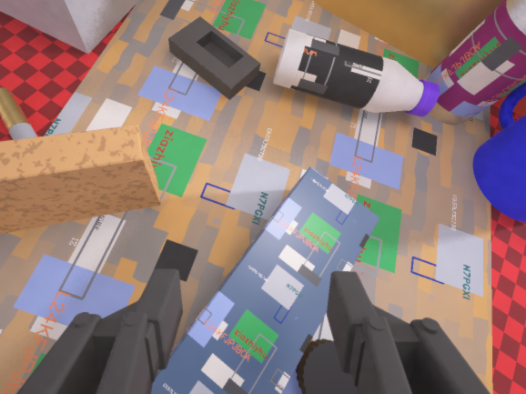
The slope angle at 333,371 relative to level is 0 deg.
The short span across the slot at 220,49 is 0.8 inches.
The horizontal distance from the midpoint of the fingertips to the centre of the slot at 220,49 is 7.9 inches.
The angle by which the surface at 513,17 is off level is 89 deg.
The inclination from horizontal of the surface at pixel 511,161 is 87 deg.
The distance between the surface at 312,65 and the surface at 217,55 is 3.5 inches.
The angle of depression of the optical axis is 69 deg.
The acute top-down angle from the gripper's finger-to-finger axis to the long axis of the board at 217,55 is 39 deg.
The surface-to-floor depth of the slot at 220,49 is 0.5 inches.
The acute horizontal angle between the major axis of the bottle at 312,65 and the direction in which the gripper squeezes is 12 deg.
